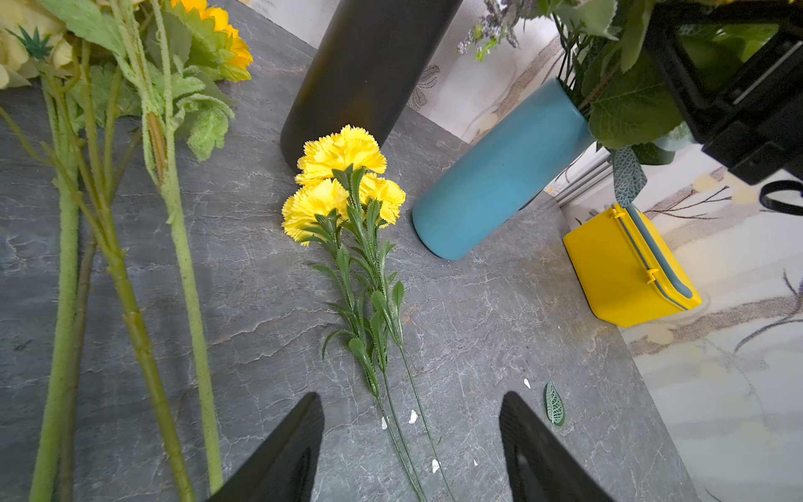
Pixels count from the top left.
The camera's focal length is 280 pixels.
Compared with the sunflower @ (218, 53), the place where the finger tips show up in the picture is lower.
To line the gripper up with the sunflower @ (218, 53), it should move 17.5 centimeters to the left and 12.2 centimeters up.
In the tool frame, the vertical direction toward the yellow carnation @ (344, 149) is up.
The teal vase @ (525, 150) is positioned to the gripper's right.
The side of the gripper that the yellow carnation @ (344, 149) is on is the left.
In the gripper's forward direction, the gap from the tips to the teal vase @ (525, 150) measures 21.4 centimeters.
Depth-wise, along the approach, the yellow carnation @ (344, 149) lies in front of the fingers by 17.1 centimeters.
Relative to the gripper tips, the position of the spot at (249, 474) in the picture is lower.
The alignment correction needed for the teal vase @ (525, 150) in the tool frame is 11.1 centimeters to the right and 4.5 centimeters up.
